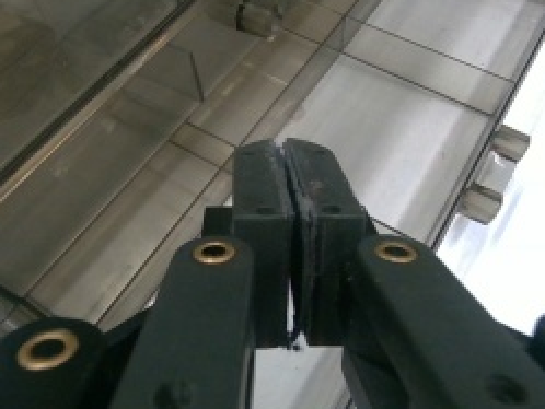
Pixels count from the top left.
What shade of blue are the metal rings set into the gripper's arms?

They're gold, not blue.

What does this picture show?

A dark gripper with its two fingers close together is in front of a structure of clear panels and compartments.

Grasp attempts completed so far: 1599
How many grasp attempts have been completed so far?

1599 grasp attempts

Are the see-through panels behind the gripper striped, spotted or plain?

Plain

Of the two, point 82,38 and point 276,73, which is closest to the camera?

Point 82,38

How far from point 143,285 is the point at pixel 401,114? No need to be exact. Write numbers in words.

One hundred twelve millimetres

